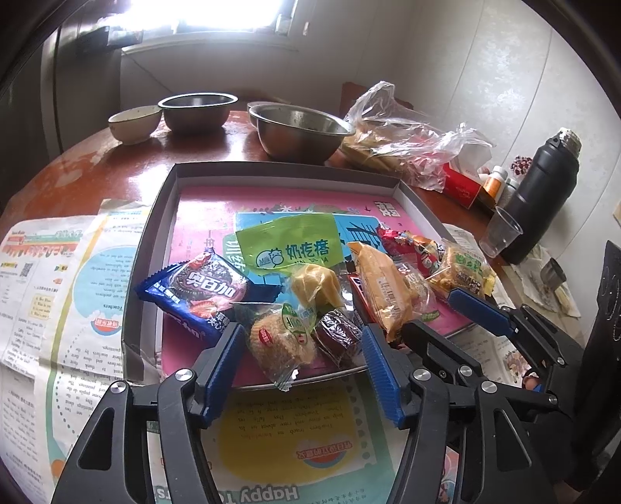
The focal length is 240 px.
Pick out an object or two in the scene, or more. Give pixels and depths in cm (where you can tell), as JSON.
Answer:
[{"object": "blue biscuit pack", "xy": [202, 291], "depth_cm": 13.3}, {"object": "green pouch", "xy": [291, 244], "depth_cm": 17.0}, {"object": "plastic bag", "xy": [408, 144], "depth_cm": 31.7}, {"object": "small white bowl", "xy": [134, 124], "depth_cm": 27.9}, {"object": "round cake", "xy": [278, 343], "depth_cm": 11.4}, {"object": "black flask", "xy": [543, 194]}]

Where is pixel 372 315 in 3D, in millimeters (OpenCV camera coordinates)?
(41, 31, 142)

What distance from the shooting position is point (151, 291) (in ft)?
0.40

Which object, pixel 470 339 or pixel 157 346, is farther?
pixel 470 339

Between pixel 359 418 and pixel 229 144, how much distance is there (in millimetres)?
423

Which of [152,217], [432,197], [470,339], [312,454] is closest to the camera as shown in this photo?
[312,454]

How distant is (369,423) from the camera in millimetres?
131

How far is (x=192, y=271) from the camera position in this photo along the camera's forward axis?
0.14 meters

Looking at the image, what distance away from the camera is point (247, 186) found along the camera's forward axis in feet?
0.84

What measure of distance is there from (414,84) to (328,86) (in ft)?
1.58

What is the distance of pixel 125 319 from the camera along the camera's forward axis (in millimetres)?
101

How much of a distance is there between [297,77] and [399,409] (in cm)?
137.0

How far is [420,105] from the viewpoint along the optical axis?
0.93 meters

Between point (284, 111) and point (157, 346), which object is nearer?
point (157, 346)

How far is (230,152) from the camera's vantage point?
343 millimetres

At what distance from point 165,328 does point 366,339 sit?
0.395 ft

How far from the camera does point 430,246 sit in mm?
211

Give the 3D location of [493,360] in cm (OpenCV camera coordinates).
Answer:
(20.2, 10.3, 18.4)
